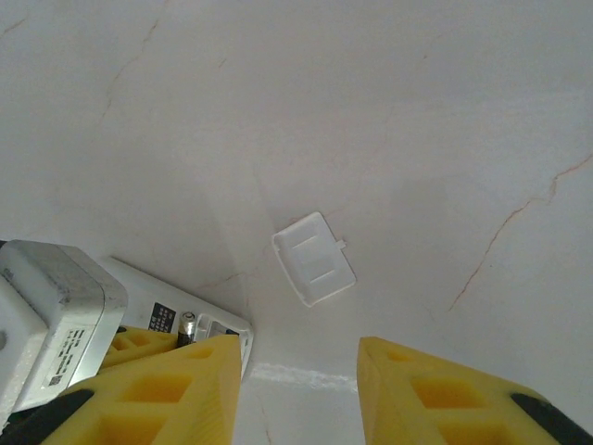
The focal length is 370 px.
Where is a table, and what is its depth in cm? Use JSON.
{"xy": [417, 111], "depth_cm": 19.8}
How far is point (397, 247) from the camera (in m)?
0.206
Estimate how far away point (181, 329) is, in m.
0.229
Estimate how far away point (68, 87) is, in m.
0.275
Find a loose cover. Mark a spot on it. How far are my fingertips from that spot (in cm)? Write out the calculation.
Where the fingertips would meet: at (299, 352), depth ≈ 9.4 cm
Loose cover: at (313, 258), depth ≈ 22.2 cm
Ahead = object depth - fingertip depth = 22.2 - 9.4 = 12.8 cm
Right of the fingertips ≈ 1.0 cm
Down from the fingertips ≈ -1.2 cm
Total distance = sqrt(ahead^2 + right^2 + down^2) = sqrt(12.8^2 + 1.0^2 + (-1.2)^2) = 12.9 cm
